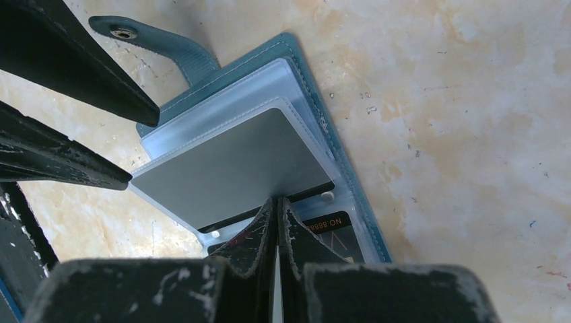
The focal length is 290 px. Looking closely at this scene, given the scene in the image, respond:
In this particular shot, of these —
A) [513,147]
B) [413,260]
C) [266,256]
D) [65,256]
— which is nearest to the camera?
[266,256]

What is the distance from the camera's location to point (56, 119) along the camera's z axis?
0.634ft

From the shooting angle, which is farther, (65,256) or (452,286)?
(65,256)

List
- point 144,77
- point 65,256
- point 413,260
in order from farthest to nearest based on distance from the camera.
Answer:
point 65,256 → point 144,77 → point 413,260

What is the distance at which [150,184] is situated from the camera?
141 millimetres

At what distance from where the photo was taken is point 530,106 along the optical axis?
11.3cm

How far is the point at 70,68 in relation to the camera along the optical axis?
0.356ft

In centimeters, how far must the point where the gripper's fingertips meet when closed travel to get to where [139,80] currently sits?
10.6

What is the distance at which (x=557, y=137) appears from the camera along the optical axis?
112mm

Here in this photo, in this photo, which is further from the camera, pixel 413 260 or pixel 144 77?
pixel 144 77

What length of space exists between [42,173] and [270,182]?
9.0 centimetres

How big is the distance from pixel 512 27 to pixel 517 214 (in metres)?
0.076

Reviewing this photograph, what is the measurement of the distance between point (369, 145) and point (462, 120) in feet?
0.129

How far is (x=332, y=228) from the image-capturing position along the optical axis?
0.450 feet

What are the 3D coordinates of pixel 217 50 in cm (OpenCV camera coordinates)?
(-3.4, -5.7, 14.6)

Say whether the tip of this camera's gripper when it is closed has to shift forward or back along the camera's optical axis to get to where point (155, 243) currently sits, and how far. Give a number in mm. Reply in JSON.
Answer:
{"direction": "forward", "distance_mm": 45}

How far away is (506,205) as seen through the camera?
12.4 centimetres

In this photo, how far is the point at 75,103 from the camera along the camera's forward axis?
0.604ft

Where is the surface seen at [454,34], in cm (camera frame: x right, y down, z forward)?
(6.7, -5.1, 11.4)

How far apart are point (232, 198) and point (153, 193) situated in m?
0.040

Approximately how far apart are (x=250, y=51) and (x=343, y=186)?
0.079 m

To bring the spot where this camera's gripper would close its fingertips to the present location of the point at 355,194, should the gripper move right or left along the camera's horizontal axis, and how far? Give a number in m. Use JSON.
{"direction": "right", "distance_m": 0.038}

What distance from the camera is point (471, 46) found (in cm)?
11.3

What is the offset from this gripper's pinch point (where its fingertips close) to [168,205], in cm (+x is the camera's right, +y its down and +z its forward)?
(-5.8, 0.2, 0.3)

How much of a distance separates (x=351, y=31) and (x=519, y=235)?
11.5 cm

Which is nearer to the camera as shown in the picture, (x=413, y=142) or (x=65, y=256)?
(x=413, y=142)

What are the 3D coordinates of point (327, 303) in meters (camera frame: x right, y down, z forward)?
(0.004, 0.015, 0.030)
